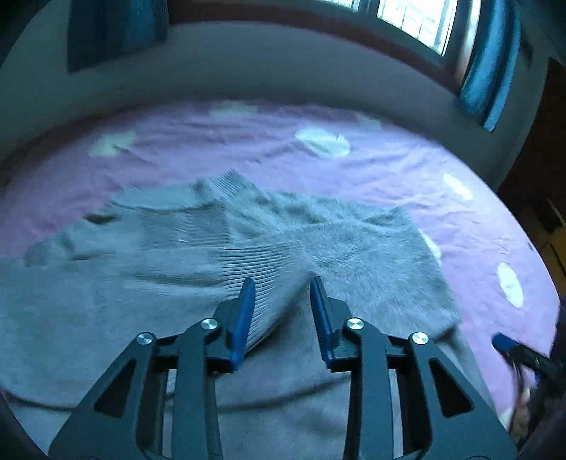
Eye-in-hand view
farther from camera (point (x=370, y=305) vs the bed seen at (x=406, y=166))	bed seen at (x=406, y=166)
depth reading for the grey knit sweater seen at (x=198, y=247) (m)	0.176
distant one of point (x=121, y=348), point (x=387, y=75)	point (x=387, y=75)
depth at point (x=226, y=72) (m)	0.446
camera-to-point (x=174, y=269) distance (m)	0.157
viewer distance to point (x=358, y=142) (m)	0.404
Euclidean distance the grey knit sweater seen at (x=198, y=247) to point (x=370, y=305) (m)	0.151
